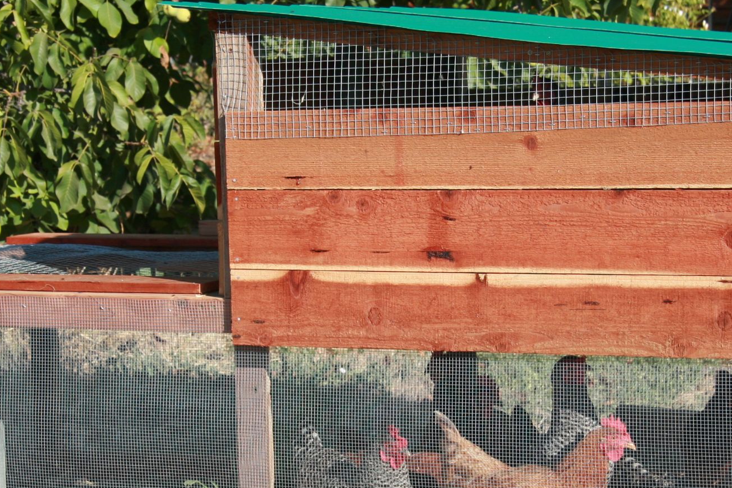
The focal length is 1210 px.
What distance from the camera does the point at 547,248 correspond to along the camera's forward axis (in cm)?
291

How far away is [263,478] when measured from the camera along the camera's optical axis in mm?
3175

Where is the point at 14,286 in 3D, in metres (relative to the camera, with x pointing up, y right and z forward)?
(-0.12, -0.96, 3.34)

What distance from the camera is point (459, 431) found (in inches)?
127

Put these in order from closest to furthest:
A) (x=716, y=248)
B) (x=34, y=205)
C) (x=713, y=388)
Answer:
(x=716, y=248) → (x=713, y=388) → (x=34, y=205)

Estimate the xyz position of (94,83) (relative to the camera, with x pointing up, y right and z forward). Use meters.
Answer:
(0.58, -0.99, 4.47)

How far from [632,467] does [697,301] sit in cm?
52

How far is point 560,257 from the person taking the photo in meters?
2.90

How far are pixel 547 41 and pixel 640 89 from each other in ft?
1.22

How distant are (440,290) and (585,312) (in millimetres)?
360

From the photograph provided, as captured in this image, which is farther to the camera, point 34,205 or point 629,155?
point 34,205

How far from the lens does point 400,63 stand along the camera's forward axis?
3.14 metres

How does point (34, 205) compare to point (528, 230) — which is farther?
point (34, 205)

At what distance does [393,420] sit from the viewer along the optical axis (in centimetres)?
323

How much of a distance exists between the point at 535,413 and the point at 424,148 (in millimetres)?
958

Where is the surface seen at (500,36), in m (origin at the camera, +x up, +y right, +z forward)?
(0.47, 0.31, 2.78)

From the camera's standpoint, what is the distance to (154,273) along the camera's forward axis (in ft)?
11.9

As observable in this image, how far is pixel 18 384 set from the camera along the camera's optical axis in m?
3.47

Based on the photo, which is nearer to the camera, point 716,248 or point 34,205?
point 716,248

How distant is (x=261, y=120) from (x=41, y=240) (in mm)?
1814

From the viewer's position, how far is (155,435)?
3.30 m

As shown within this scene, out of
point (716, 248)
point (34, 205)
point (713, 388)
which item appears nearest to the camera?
point (716, 248)

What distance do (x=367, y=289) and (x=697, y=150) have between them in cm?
87
